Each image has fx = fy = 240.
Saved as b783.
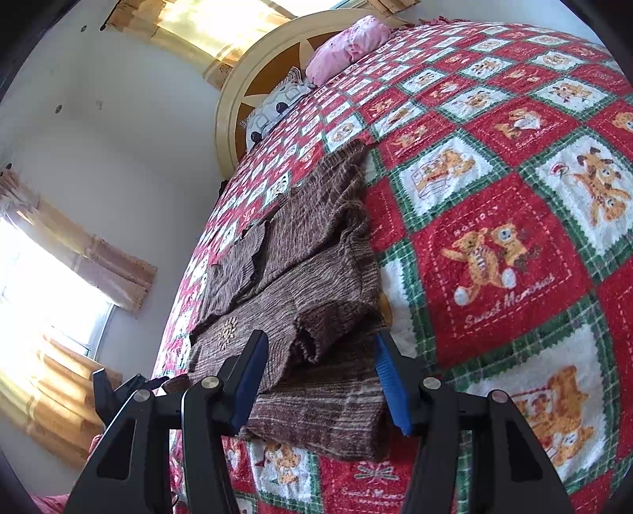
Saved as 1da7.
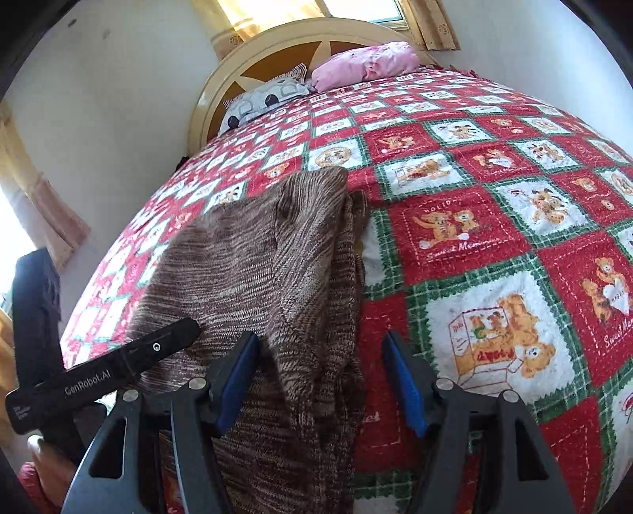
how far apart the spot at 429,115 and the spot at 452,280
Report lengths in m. The distance of the spot at 429,115 from the spot at 452,280 is about 0.378 m.
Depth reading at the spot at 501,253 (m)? From the viewpoint of this photo, the spot at 501,253 is 0.129 m away.
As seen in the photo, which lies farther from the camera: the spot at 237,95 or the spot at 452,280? Given the spot at 237,95 and the spot at 452,280, the farther one from the lens is the spot at 237,95.
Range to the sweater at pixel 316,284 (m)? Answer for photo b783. The sweater at pixel 316,284 appears at a camera distance of 0.206 m.
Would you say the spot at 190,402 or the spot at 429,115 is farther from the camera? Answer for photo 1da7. Looking at the spot at 190,402 and the spot at 429,115, the one further back is the spot at 429,115.
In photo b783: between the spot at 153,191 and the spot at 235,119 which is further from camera Between the spot at 153,191 and the spot at 235,119, the one lying at greater depth is the spot at 153,191.
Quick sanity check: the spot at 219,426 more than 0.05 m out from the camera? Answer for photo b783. Yep.
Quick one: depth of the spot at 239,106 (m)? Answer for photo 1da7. In camera coordinates, the spot at 239,106 has a depth of 1.095 m.
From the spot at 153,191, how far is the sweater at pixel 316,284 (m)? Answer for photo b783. Measured in 3D, the distance from the spot at 153,191 to the sweater at pixel 316,284 is 2.256 m.
